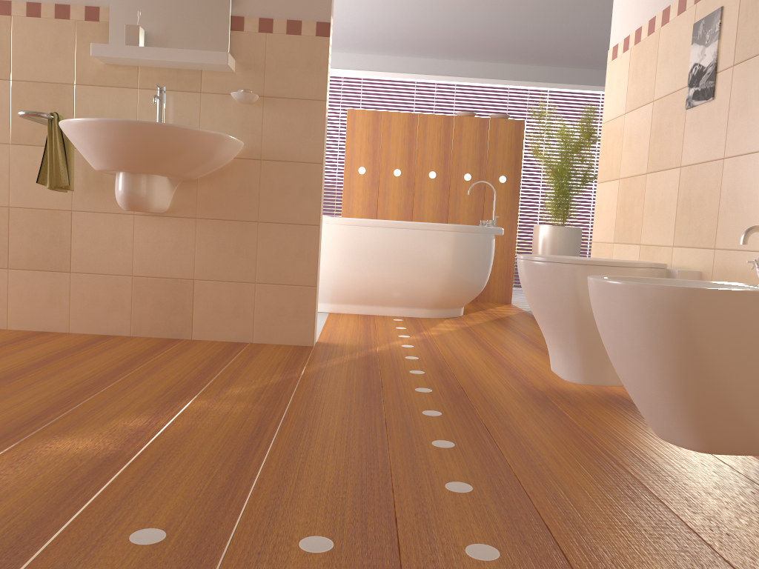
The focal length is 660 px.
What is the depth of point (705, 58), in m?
2.083
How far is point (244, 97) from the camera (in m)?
2.752
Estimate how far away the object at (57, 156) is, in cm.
264.6
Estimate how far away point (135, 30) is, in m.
2.674
